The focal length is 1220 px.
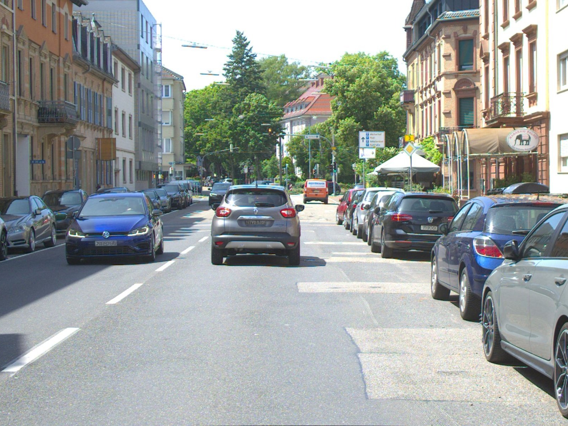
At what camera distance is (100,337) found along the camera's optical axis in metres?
12.4

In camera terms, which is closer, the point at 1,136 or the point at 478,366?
the point at 478,366

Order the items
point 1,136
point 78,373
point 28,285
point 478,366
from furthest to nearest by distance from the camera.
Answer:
point 1,136 → point 28,285 → point 478,366 → point 78,373

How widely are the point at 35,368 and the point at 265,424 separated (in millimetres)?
3000

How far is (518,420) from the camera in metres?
8.29

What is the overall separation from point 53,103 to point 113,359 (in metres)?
44.6

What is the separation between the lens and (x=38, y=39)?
48.9 meters

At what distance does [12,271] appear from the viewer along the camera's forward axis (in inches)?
946

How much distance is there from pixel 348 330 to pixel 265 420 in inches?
219

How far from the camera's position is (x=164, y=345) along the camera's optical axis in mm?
11911

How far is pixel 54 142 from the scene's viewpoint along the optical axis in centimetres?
5264

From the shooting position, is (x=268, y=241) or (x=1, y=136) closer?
(x=268, y=241)

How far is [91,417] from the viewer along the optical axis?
812 centimetres

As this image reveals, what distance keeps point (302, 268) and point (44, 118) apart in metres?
30.6

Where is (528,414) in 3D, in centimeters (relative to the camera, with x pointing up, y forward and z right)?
(-142, 860, 173)

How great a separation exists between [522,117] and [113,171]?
31.8m

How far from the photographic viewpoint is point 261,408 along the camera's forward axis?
27.9 feet

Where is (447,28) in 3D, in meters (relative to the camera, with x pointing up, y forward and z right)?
(10.99, 72.96, 9.81)

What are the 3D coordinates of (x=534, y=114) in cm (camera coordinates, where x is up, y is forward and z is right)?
(378, 4661, 964)

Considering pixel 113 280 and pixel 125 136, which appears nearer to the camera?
pixel 113 280

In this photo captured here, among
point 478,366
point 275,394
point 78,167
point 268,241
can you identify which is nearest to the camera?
point 275,394

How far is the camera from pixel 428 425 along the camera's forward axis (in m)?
8.06

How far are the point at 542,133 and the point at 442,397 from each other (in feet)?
116
